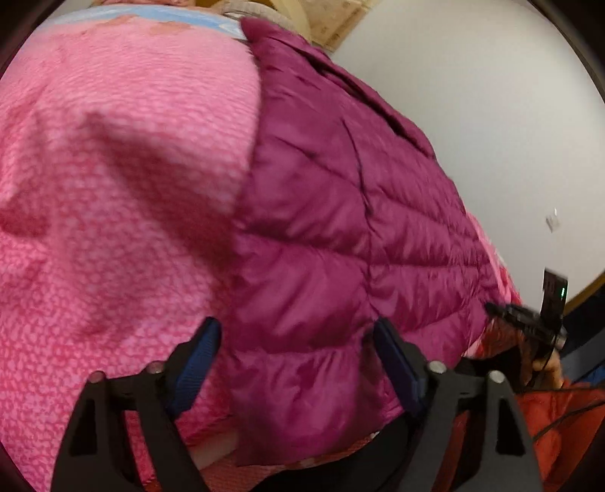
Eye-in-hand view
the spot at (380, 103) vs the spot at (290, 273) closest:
the spot at (290, 273)
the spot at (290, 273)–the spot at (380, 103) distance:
29.0 cm
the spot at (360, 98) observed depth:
23.0 cm
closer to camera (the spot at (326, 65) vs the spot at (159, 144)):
the spot at (159, 144)
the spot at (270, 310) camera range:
8.8 cm
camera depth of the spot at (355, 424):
9.3 cm
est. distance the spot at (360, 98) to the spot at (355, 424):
31.8 cm
